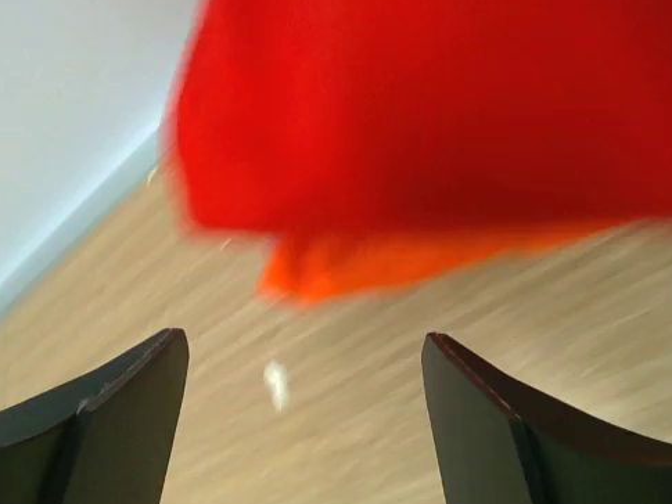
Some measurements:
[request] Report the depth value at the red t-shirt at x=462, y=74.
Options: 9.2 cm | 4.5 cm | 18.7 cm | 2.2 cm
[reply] 18.7 cm
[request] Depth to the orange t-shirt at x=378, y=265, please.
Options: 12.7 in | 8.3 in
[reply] 8.3 in
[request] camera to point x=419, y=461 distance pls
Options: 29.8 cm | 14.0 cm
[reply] 29.8 cm
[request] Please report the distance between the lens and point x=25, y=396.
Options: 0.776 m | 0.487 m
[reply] 0.487 m
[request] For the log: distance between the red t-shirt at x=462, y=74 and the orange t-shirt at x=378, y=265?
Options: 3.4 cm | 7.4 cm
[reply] 7.4 cm
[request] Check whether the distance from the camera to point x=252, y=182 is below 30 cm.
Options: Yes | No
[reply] Yes
